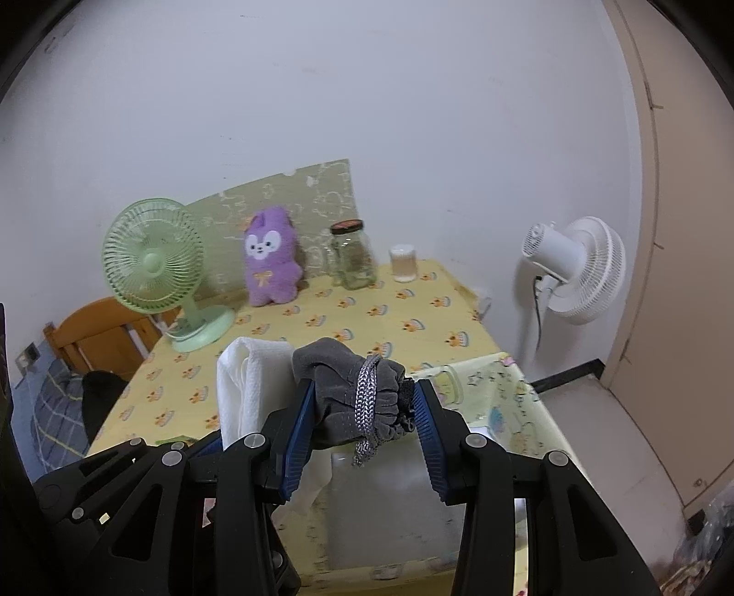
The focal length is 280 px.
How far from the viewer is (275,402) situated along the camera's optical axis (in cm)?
10.8

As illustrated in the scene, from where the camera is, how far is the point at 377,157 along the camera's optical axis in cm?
58.7

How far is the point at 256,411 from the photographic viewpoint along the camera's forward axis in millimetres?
98

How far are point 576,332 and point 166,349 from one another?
1.372 metres

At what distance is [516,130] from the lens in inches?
21.50

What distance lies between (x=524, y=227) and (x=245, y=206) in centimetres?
75.2

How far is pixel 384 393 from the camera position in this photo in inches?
4.30

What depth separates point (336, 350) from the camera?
0.123 m

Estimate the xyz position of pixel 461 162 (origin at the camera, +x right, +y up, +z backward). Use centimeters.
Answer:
(23.9, 38.1, -59.7)

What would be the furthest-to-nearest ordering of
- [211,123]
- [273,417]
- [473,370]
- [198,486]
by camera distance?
[211,123] > [473,370] > [273,417] > [198,486]

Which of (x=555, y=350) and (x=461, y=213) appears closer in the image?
(x=461, y=213)

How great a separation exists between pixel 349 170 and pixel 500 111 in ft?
1.423

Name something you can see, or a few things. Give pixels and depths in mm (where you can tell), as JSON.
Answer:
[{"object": "white fan", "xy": [578, 271], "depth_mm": 535}, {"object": "wooden chair", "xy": [101, 335]}, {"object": "purple plush bunny", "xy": [269, 257], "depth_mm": 587}, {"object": "grey-and-white braided cord", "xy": [367, 394]}]

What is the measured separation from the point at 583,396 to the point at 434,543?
127.6cm

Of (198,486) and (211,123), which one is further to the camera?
(211,123)

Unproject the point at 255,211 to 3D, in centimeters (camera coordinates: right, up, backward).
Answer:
(-26.9, 25.8, -62.7)

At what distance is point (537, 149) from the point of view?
0.569 m

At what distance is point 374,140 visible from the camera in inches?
22.28
